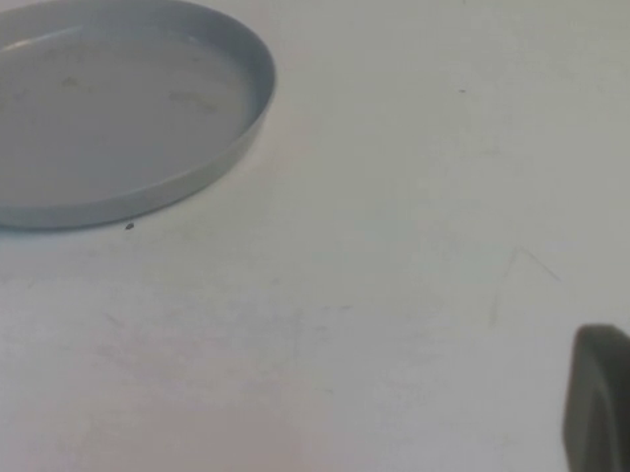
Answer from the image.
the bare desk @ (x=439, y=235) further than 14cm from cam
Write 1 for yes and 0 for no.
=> 1
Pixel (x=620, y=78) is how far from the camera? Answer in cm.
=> 42.7
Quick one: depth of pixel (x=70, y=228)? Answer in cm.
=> 33.9
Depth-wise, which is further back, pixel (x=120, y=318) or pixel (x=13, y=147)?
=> pixel (x=13, y=147)
